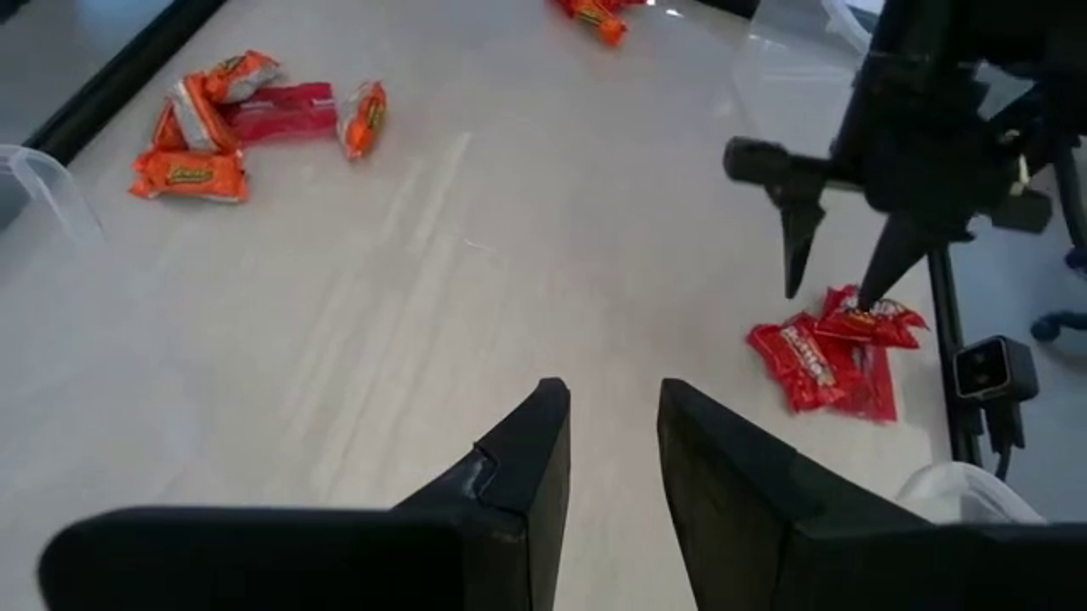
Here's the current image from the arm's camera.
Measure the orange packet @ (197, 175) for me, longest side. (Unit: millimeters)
75 mm
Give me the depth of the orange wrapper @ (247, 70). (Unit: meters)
0.452 m
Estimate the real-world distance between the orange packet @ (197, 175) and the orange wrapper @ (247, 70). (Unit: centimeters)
11.0 cm
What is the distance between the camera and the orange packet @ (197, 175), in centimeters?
40.5 cm
